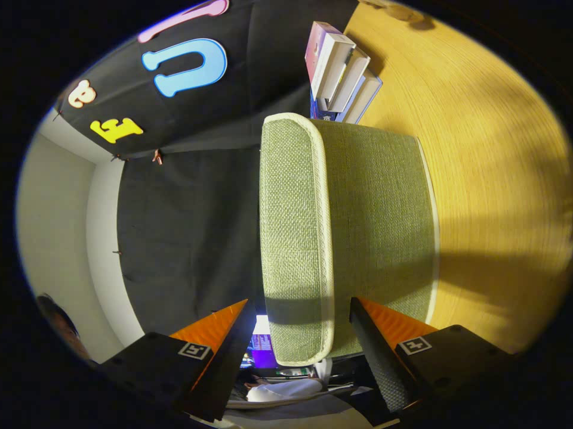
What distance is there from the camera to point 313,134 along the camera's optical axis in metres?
0.142

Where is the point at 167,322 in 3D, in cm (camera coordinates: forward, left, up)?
(93.2, 82.4, -79.9)

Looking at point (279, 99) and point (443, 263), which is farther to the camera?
point (279, 99)

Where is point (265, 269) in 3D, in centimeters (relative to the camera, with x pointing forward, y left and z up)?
(13.8, 1.6, -4.6)

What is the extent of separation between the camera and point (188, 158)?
3.750 ft

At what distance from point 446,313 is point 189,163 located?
4.565ft

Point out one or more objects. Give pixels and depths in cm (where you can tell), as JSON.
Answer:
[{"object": "wooden table", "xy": [490, 179]}, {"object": "black cloth wall", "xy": [184, 226], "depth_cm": 107.6}, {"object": "storage box", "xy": [375, 226], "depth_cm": 15.8}, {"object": "pale wall panel", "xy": [59, 226]}]

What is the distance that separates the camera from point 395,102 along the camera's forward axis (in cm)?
20.6

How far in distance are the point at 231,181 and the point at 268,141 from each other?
39.24 inches

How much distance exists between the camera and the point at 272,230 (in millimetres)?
139

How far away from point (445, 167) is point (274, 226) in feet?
0.603

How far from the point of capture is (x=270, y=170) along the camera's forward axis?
5.72 inches

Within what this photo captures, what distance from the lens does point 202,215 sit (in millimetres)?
1075

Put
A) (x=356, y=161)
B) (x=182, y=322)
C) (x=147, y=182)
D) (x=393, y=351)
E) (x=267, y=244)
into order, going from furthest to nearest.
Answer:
(x=147, y=182), (x=182, y=322), (x=356, y=161), (x=267, y=244), (x=393, y=351)

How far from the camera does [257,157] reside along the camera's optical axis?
42.76 inches

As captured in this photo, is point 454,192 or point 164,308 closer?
point 454,192

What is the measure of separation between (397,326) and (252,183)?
3.463ft

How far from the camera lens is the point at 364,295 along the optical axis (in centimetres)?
15.1
